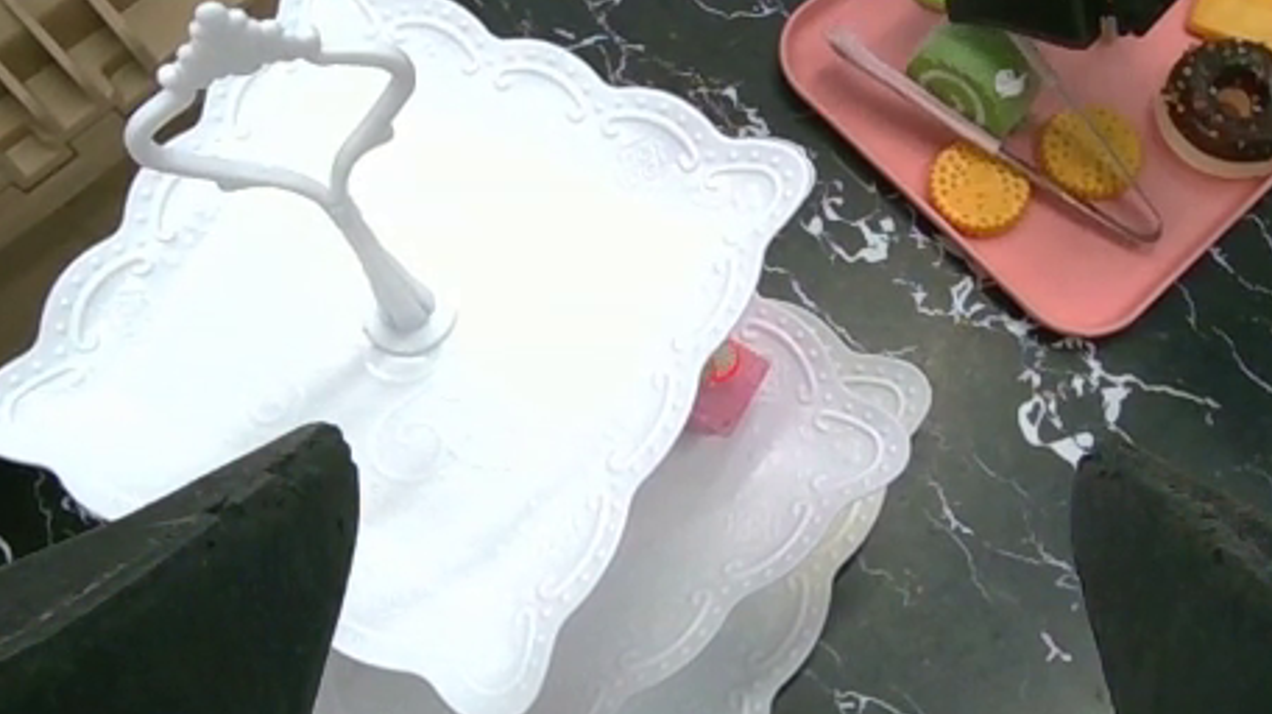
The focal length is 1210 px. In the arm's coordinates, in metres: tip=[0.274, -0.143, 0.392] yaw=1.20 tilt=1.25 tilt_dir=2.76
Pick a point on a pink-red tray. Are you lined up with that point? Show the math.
Pink-red tray: at (1083, 280)
Where the gripper would land if lowered vertically: (698, 637)
Offset right in the picture ~ 0.178 m
Offset up in the picture ~ 0.175 m
Picture right, in the arm's axes = (cos(yaw), sin(yaw)) = (cos(1.20), sin(1.20)) = (0.362, 0.932)
Picture up, in the arm's axes = (-sin(yaw), cos(yaw)) = (-0.932, 0.362)
Move = offset right * picture right + offset up * picture up = 0.178 * (0.362, 0.932) + 0.175 * (-0.932, 0.362) = (-0.099, 0.229) m
Target = tip + move = (0.274, -0.143) + (-0.099, 0.229) = (0.175, 0.086) m
Length of the move = sqrt((-0.099)**2 + 0.229**2) = 0.249 m
Lined up (within 0.02 m)? 0.249 >= 0.02, so no
